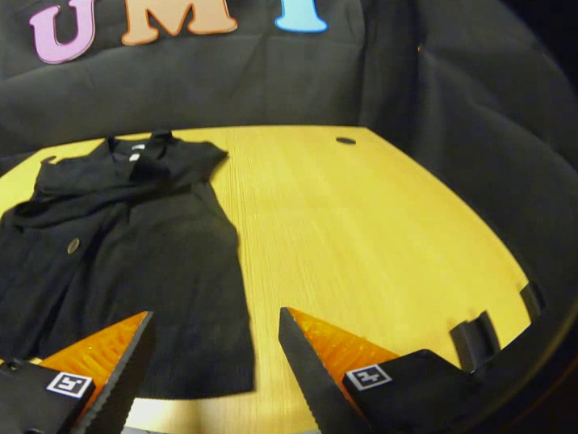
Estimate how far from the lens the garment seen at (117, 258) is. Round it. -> Around 25cm.
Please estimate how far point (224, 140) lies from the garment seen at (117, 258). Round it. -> Around 49cm.
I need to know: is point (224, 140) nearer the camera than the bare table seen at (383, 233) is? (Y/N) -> N.
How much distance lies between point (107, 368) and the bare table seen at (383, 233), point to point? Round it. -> Around 35cm.
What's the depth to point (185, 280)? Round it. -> Around 24cm.
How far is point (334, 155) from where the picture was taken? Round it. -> Around 61cm.
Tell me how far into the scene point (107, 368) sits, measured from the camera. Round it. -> Around 7cm.
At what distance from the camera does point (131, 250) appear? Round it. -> Around 26cm.
